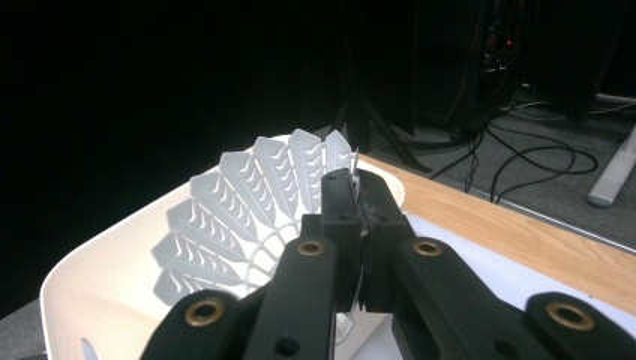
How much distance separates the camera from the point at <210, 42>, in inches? around 44 in
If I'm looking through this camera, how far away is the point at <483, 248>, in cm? around 38 cm
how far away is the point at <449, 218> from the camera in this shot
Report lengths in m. around 0.45 m
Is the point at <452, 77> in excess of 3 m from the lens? no
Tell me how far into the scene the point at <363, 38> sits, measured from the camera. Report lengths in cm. around 135 cm
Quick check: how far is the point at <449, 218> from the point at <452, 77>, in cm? around 107 cm
